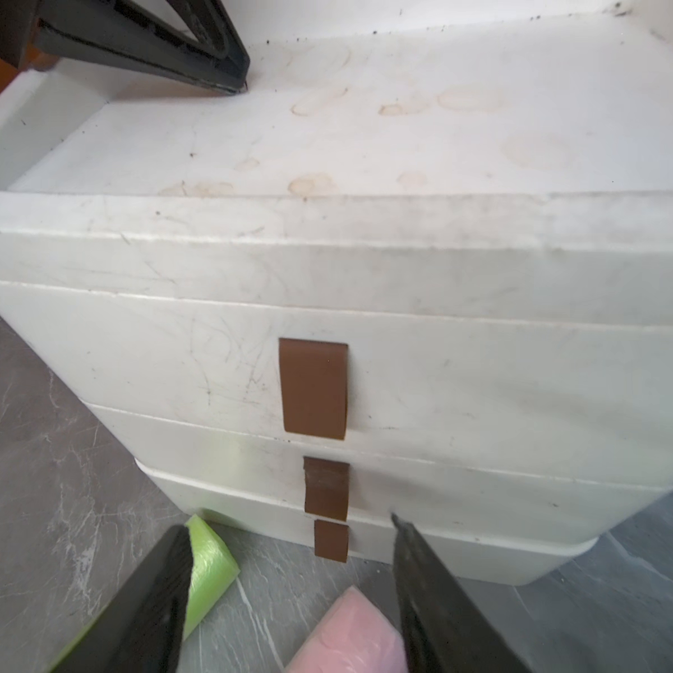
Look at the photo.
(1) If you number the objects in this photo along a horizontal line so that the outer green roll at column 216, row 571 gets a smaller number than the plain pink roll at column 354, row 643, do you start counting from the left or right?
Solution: left
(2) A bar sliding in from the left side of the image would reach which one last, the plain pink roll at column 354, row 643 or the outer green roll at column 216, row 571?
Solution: the plain pink roll
